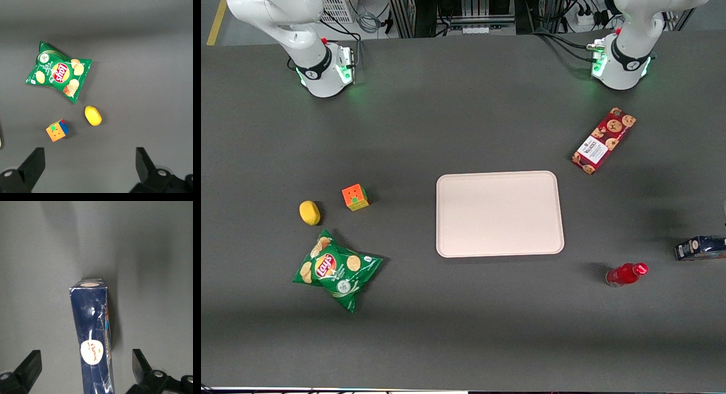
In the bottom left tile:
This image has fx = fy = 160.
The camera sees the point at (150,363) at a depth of 28.6 centimeters.
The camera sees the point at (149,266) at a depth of 25.6 centimeters.
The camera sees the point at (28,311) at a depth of 26.7 centimeters.
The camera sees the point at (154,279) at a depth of 26.0 centimeters.
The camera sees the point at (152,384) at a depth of 9.1 centimeters.
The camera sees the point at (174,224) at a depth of 24.3 centimeters.
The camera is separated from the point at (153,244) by 24.9 centimeters.
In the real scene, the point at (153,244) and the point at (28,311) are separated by 23.6 centimeters, point to point.
